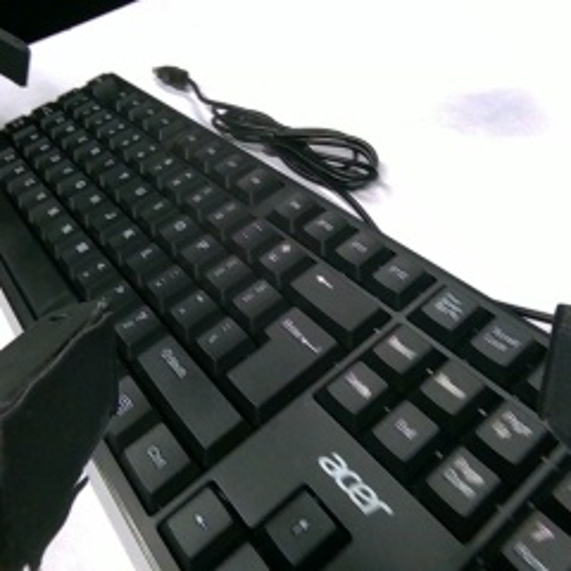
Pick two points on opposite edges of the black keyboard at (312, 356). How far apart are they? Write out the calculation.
Physical size ≈ 12.9 cm
Edge pixels: (101, 469), (458, 278)
Apparent size = sqrt((458 - 101)^2 + (469 - 278)^2) = 405 px
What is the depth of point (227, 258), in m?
0.203
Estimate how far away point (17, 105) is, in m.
0.385
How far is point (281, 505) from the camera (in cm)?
13.7
